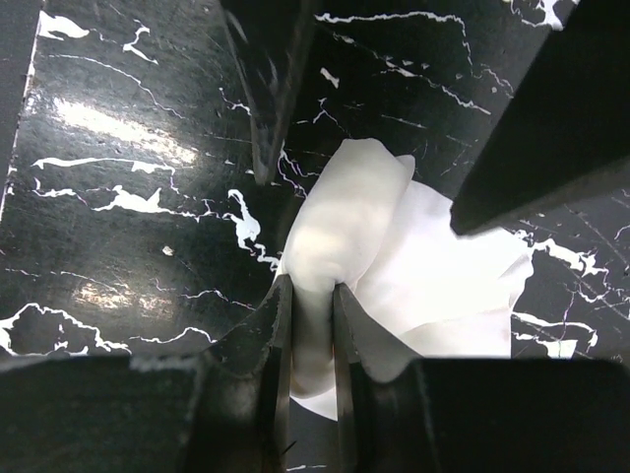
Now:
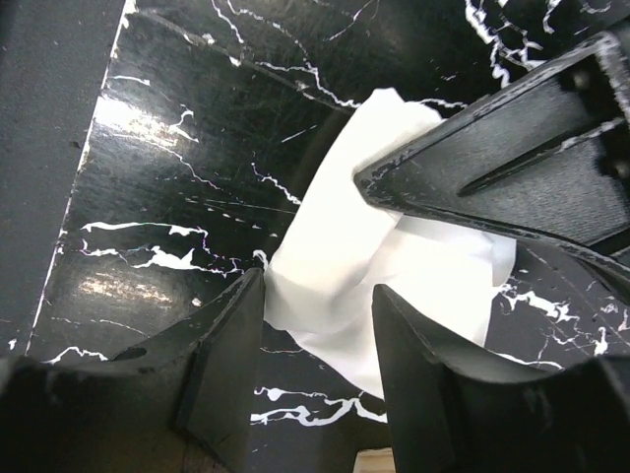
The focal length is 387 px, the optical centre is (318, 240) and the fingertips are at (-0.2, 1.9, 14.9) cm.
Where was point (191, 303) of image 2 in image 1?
[162, 251]
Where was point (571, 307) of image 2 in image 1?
[598, 258]
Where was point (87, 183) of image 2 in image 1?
[35, 112]
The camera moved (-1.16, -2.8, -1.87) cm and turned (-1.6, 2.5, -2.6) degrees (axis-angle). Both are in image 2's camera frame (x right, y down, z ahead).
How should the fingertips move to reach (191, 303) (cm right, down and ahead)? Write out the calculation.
Match in image 1: (162, 251)
Lens distortion: small
Corrected for the turn = (162, 251) rotated by (1.6, -2.5, 2.6) degrees = (142, 233)
Parallax in y = 233 - 303 = -70 px
Pixels from centre = 233 - 240 = -7 px
Depth = (focal length * move down - pixels from centre * move ahead) / parallax = (387 * (-2.8) - (-7) * (-1.87)) / (-70) = (-1083.6 - 13.09) / (-70) = -1096.69 / (-70) = 15.7 cm
Right of the camera = (x - centre x) * depth / focal length = (191 - 318) * 15.7 / 387 = -5.2 cm
Down from the camera = (y - centre y) * depth / focal length = (303 - 240) * 15.7 / 387 = 2.6 cm
From the fingertips = (right, down, depth) - fingertips = (-5.2, 2.6, 15.7) - (-0.2, 1.9, 14.9) = (-5.0, 0.7, 0.8) cm
If I closed now, would that point be between the fingertips? maybe
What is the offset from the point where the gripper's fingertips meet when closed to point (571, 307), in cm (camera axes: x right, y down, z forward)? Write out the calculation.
Match in image 1: (598, 258)
Lens distortion: small
Corrected for the turn = (598, 258) rotated by (1.6, -2.5, 2.6) degrees = (572, 259)
Parallax in y = 259 - 307 = -48 px
Pixels from centre = 259 - 240 = 19 px
Depth = (focal length * move down - pixels from centre * move ahead) / parallax = (387 * (-2.8) - 19 * (-1.87)) / (-48) = (-1083.6 - (-35.53)) / (-48) = -1048.07 / (-48) = 21.8 cm
Right of the camera ~ 14.5 cm
Down from the camera ~ 3.8 cm
From the fingertips = (right, down, depth) - fingertips = (14.5, 3.8, 21.8) - (-0.2, 1.9, 14.9) = (14.7, 1.9, 6.9) cm
If I closed now, would that point be between the fingertips? no
